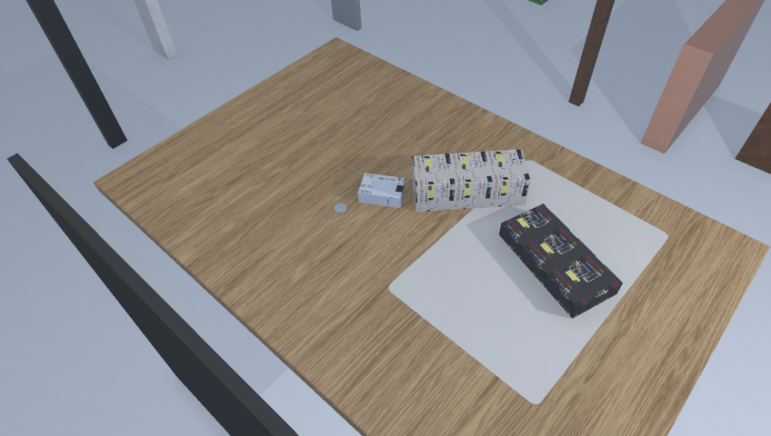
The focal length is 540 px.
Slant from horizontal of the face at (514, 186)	90°
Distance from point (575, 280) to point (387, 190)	37 cm
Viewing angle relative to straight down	40°
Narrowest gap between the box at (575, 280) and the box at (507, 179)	3 cm
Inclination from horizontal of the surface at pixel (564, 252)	0°
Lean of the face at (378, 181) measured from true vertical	90°
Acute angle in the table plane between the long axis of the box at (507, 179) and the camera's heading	89°
